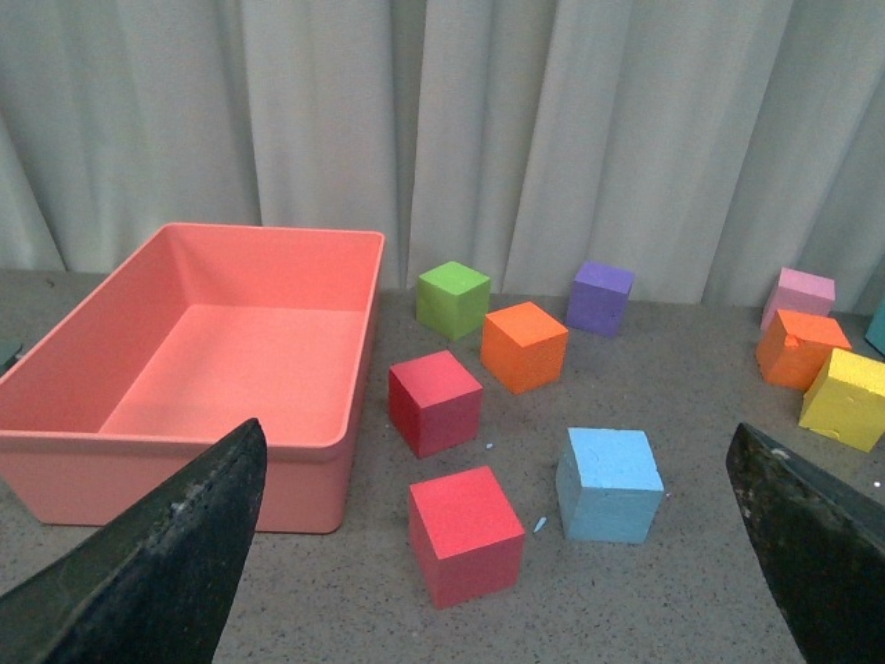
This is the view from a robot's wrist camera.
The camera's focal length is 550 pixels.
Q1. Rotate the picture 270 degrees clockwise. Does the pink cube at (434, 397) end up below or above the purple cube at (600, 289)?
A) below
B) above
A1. A

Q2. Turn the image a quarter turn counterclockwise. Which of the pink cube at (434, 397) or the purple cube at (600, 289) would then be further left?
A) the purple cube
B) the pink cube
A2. A

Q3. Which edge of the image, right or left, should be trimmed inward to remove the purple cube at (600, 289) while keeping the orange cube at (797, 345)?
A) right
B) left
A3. B

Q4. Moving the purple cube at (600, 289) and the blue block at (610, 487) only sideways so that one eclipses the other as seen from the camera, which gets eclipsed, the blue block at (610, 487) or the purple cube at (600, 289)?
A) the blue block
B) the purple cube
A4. B

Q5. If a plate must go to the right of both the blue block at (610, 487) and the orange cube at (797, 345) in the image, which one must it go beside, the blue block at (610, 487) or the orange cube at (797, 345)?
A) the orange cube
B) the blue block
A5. A

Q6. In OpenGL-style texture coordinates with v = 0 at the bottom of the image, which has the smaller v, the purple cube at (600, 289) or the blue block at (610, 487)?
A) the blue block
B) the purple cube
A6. A

